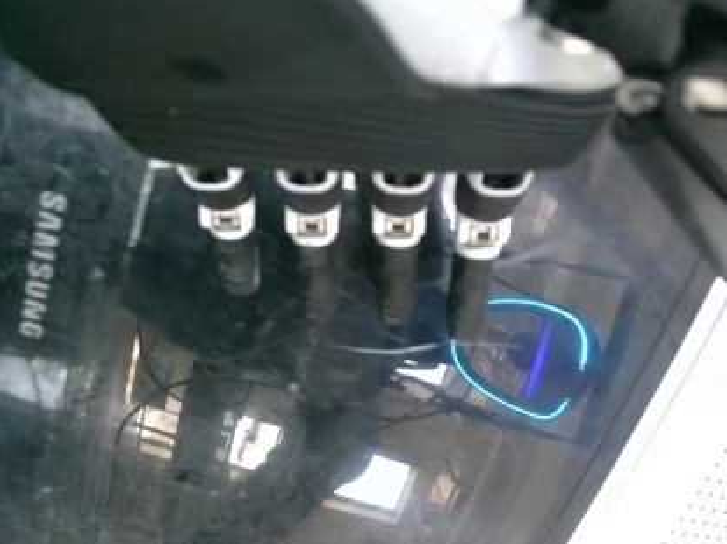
Destination label for the part: bin VFT-1849
1. What marking can you see on the white surface in the lower right corner?
It has a pattern of small dots.
2. Is the dark surface in front of you dull and free of reflections?
No, it is shiny and shows reflections of bright shapes and lights.
3. How far from the camera would you say the glossy door located at (283,439) is?
Close to 237 millimeters.
4. Can you write a short caption for this photo?
A dark robotic gripper hovers over a shiny black Samsung surface full of reflections.
5. Which bin does the label tell you to put the part in?
Bin VFT-1849
